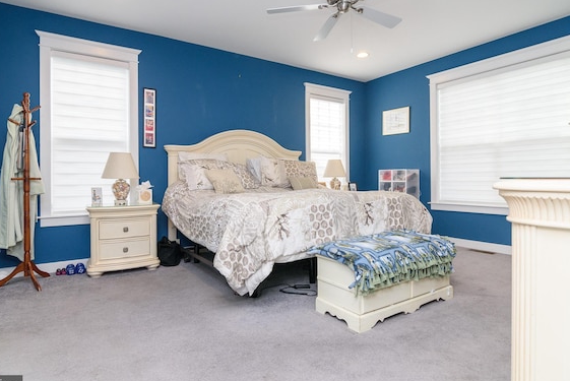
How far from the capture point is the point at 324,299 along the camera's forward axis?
2417 millimetres

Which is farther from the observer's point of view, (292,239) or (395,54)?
(395,54)

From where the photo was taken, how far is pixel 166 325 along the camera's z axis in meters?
2.23

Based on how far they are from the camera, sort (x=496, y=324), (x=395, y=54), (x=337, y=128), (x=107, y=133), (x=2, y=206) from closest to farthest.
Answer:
1. (x=496, y=324)
2. (x=2, y=206)
3. (x=107, y=133)
4. (x=395, y=54)
5. (x=337, y=128)

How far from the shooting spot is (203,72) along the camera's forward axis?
4440 mm

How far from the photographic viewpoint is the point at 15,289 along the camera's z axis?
2.91m

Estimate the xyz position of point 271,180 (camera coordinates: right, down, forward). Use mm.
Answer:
(-172, -133, 4272)

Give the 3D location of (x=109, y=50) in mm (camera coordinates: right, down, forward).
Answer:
(-2022, -1613, 3750)

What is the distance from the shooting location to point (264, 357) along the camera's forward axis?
1845 mm

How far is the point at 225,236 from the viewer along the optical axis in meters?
2.46

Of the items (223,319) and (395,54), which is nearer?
(223,319)

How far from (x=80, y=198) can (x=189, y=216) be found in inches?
54.1

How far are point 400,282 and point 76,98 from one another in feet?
12.3

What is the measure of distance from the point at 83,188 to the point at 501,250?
507 centimetres

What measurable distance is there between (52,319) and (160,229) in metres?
1.87

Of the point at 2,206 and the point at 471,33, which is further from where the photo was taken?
the point at 471,33

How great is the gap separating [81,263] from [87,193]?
0.76 m

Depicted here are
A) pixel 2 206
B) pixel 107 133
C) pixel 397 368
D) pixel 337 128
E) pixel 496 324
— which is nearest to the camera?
pixel 397 368

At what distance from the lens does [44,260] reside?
11.4 ft

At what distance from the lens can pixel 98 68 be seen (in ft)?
12.2

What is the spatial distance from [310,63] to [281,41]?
3.18 feet

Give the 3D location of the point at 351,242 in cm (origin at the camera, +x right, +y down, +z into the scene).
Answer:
(49, 38, 250)

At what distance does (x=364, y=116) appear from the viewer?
20.3 ft
